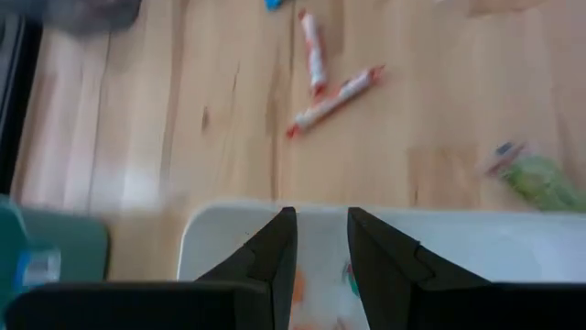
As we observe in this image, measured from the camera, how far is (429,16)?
0.712 feet

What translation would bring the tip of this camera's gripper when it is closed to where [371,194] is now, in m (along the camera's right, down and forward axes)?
(0.043, 0.000, 0.100)

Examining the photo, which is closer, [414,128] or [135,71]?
[414,128]

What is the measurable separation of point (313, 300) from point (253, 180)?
0.102m

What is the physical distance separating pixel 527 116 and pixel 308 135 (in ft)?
0.476

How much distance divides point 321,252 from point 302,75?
141mm

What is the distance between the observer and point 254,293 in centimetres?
4.5

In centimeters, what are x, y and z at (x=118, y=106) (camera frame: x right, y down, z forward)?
(-19.0, -6.5, 31.5)

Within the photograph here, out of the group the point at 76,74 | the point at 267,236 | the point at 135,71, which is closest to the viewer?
the point at 267,236

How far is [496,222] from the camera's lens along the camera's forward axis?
7.00 inches

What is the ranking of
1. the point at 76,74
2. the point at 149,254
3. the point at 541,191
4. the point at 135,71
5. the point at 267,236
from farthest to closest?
the point at 76,74 > the point at 135,71 > the point at 149,254 > the point at 541,191 > the point at 267,236

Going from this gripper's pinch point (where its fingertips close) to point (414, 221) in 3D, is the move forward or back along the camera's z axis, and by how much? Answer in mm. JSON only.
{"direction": "forward", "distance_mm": 85}

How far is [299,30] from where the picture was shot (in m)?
0.254

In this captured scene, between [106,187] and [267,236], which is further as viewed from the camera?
[106,187]

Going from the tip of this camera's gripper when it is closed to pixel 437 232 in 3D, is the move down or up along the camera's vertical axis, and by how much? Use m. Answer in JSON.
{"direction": "down", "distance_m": 0.022}

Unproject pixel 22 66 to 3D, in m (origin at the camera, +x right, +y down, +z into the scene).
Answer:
(-0.346, -0.128, 0.373)

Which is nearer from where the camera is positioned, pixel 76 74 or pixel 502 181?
pixel 502 181

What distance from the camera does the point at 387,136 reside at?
0.213 metres

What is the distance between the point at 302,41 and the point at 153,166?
0.180 m

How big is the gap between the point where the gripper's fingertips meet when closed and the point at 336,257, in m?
0.107

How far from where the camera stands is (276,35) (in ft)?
0.856

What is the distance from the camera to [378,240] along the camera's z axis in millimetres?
77

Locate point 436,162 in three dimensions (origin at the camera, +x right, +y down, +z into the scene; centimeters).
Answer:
(9.4, -0.3, 19.9)

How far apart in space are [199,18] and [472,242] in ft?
1.008

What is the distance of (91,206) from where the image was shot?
30.3cm

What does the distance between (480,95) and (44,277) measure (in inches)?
13.69

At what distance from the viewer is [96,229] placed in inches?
10.81
